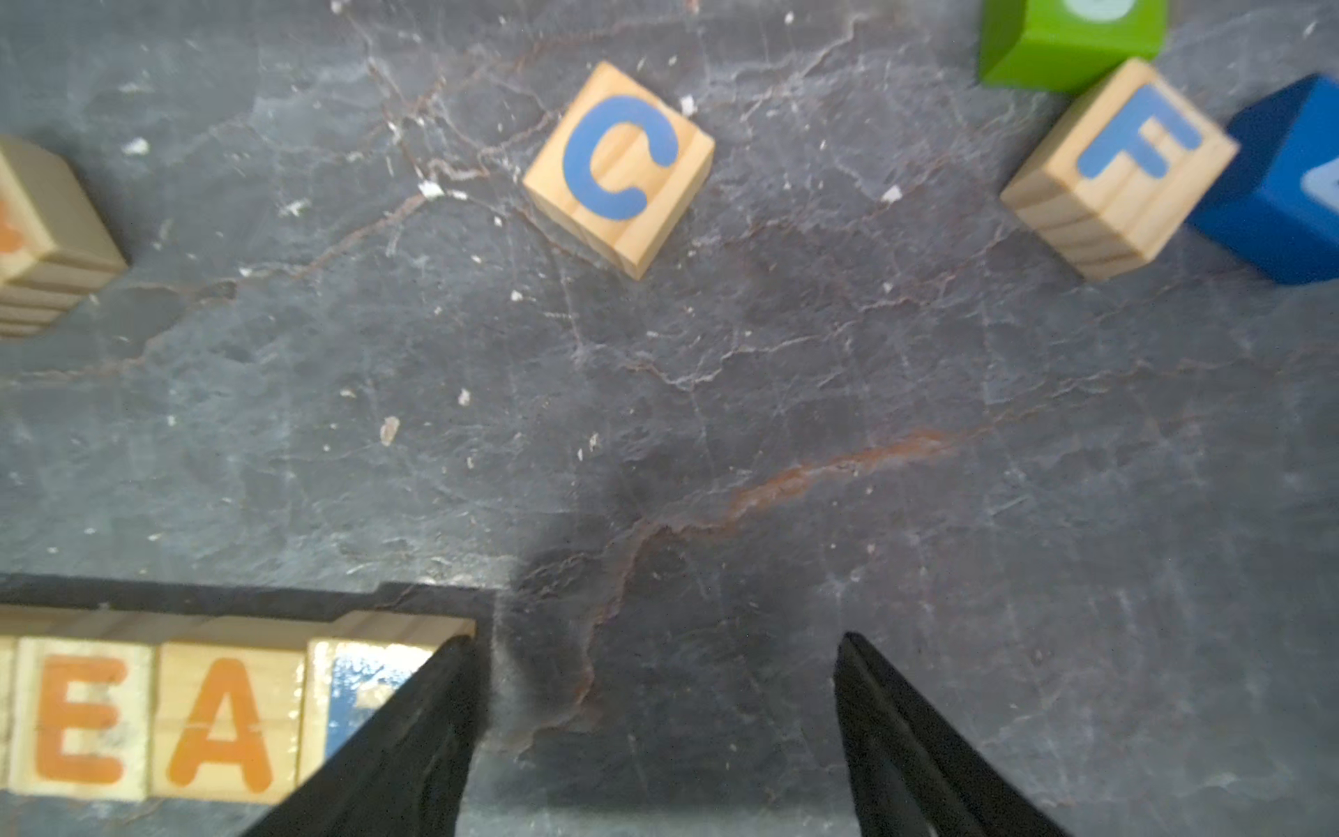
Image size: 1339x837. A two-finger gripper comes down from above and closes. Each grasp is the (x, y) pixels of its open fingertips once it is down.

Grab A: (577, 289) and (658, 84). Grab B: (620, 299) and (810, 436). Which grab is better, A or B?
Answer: A

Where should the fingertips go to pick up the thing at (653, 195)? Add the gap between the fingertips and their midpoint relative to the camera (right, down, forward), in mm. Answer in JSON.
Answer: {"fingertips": [[529, 119], [716, 255]], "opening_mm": 54, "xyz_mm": [-8, -48, 111]}

